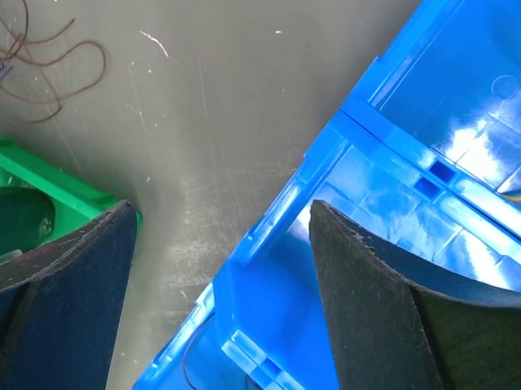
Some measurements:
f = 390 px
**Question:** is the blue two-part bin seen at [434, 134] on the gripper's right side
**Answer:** Yes.

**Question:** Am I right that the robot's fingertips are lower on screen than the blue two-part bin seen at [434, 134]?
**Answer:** Yes.

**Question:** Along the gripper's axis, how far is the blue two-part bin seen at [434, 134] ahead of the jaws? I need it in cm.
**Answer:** ~11.9cm.

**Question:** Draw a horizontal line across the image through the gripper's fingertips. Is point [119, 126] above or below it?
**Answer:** Above.

